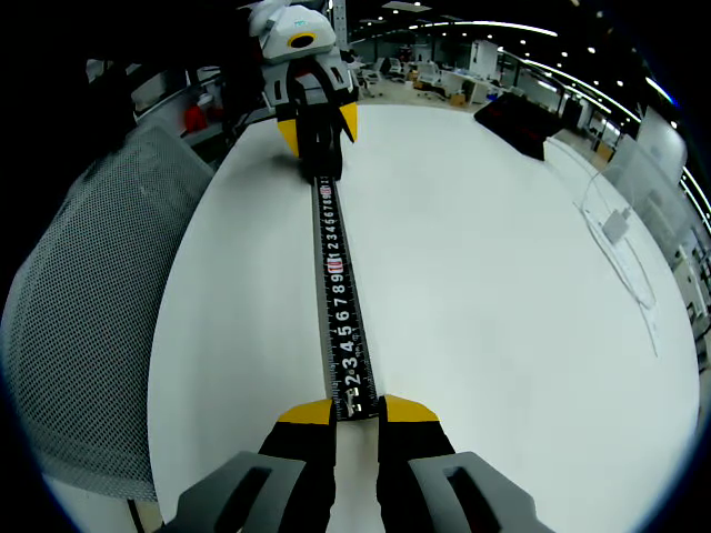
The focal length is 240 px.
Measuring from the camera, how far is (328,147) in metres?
0.225

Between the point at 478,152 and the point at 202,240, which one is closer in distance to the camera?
the point at 202,240

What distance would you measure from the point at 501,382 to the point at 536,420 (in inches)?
1.68

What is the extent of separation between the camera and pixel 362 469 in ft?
0.327

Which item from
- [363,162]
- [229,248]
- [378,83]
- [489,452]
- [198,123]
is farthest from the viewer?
[378,83]

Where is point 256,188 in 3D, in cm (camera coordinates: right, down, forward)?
(-11.7, -10.9, 23.8)

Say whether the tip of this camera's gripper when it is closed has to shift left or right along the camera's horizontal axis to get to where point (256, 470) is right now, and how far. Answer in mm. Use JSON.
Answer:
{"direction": "left", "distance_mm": 32}

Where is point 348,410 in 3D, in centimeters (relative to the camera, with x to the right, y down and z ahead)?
(-0.5, 6.8, 11.2)

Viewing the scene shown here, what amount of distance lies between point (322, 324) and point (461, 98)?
4100 millimetres

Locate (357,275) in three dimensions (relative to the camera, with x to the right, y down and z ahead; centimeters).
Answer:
(0.0, -0.5, 16.9)

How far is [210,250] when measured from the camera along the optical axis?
0.622 ft

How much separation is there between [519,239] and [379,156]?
192 millimetres

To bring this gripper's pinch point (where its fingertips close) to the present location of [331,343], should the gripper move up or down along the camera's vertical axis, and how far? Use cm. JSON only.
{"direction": "up", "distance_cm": 2.5}

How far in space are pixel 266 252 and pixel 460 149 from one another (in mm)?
304

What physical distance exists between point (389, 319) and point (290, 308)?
0.067m

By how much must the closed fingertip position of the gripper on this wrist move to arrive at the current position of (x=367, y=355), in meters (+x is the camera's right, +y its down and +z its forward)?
(0.002, -0.019, 0.008)

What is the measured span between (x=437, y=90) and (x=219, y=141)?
3.593 metres

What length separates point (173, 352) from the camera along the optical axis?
13.5cm

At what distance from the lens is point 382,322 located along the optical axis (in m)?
0.149

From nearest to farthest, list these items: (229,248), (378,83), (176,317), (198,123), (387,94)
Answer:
(176,317) → (229,248) → (198,123) → (387,94) → (378,83)

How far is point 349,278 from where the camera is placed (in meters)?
0.167

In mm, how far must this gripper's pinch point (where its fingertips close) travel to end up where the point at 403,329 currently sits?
46

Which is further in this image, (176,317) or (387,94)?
(387,94)

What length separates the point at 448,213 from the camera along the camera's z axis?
204 mm

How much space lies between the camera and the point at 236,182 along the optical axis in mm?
251

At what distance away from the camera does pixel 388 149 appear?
0.908 ft

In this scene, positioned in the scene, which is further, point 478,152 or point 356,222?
point 478,152
